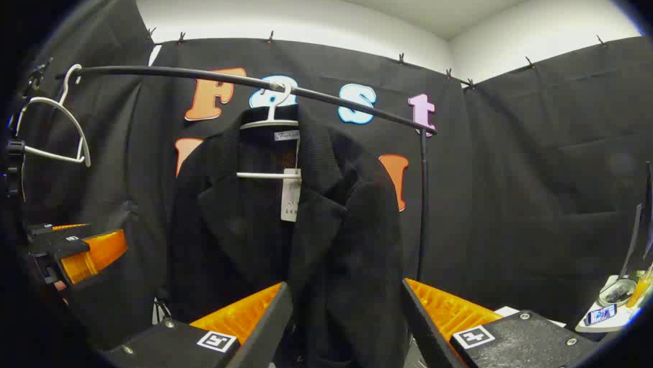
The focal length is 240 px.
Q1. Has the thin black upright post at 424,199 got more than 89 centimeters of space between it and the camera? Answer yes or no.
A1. No.

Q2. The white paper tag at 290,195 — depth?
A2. 38.8 centimeters, roughly.

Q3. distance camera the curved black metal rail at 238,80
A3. Close to 36.5 centimeters.

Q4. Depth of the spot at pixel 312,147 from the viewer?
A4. Roughly 34.7 centimeters from the viewpoint.

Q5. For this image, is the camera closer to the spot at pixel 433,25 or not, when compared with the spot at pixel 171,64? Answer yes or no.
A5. No.

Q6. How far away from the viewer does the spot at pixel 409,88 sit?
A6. Somewhere near 123.7 centimeters.

